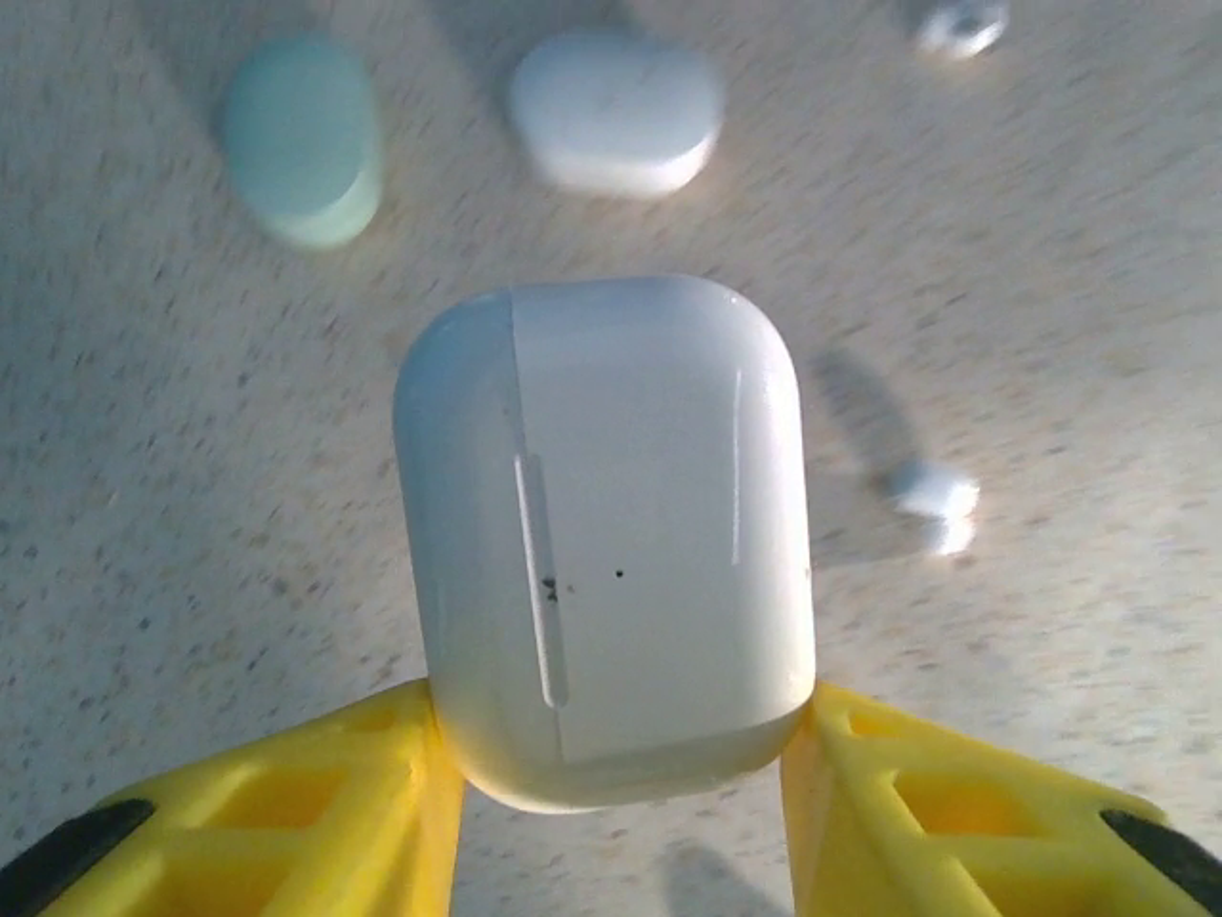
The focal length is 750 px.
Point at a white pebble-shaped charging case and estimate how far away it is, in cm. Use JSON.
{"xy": [617, 113], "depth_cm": 20.5}
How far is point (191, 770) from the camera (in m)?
0.067
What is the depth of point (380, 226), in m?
0.229
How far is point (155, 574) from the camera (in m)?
0.210
